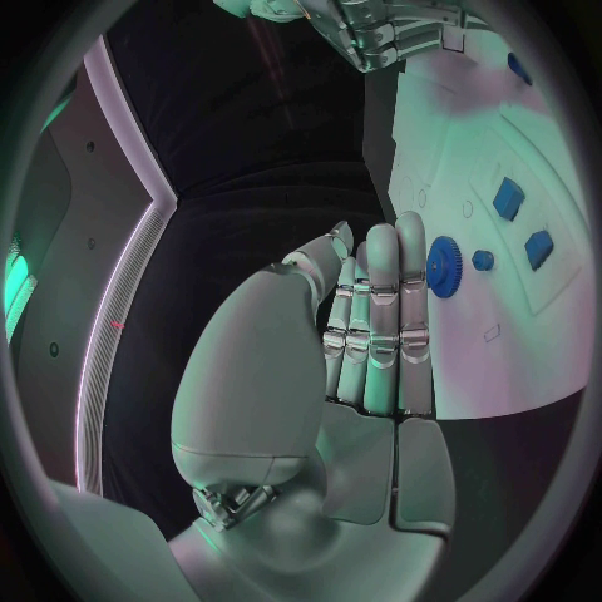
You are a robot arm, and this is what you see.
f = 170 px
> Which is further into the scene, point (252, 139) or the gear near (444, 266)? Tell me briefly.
Point (252, 139) is the more distant one.
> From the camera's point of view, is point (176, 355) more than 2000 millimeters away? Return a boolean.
false
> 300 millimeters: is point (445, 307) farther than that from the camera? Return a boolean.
false
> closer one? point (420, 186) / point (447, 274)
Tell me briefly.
Point (447, 274) sits closer.
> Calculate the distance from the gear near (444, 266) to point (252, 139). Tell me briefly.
Around 1115 millimeters, point to point.
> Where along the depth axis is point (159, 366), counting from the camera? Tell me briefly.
Around 740 millimeters.
